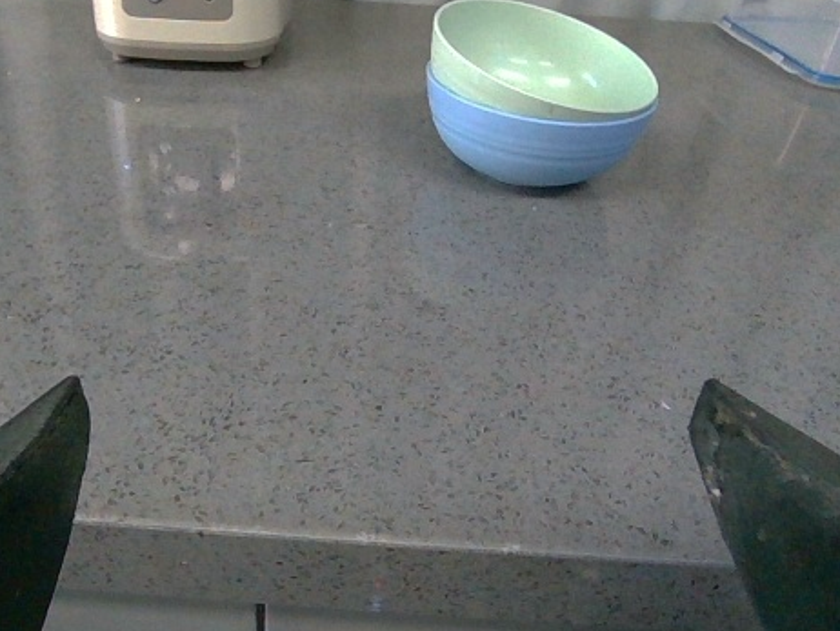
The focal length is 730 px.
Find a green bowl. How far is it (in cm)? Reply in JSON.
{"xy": [520, 59], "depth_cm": 48.1}
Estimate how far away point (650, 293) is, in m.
0.34
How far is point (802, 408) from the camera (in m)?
0.28
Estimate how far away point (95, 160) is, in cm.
43.9
